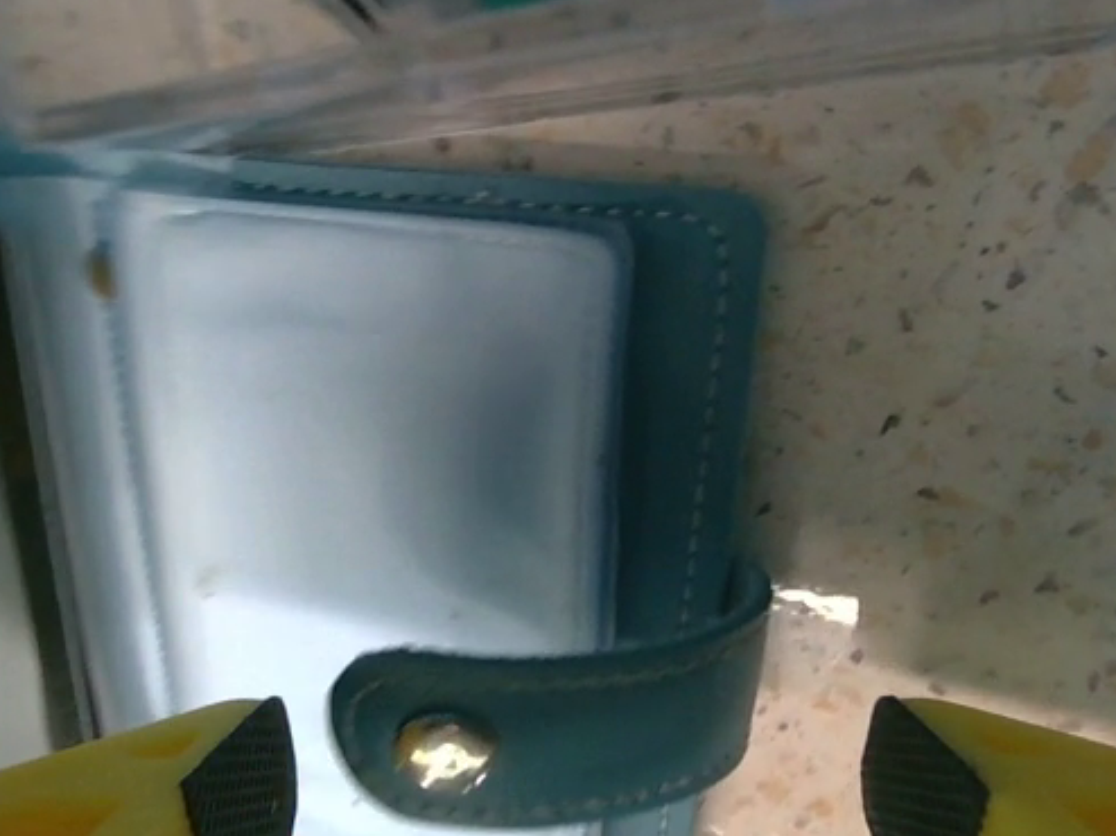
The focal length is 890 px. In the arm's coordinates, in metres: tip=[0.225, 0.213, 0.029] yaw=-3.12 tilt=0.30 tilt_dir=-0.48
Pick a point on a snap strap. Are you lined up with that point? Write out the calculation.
Snap strap: at (586, 712)
Spot straight below the gripper: (578, 744)
Error right in the picture ≈ 0.002 m
Error up in the picture ≈ 0.008 m
Picture right, in the arm's axes = (cos(yaw), sin(yaw)) = (cos(-3.12), sin(-3.12)) = (-1.000, -0.022)
Picture up, in the arm's axes = (-sin(yaw), cos(yaw)) = (0.022, -1.000)
Move = error right * picture right + error up * picture up = 0.002 * (-1.000, -0.022) + 0.008 * (0.022, -1.000) = (-0.002, -0.008) m
Target = tip + move = (0.225, 0.213) + (-0.002, -0.008) = (0.223, 0.205) m
Distance to move = sqrt((-0.002)^2 + (-0.008)^2) = 0.008 m
Lined up (within 0.02 m)? 0.008 < 0.02, so yes
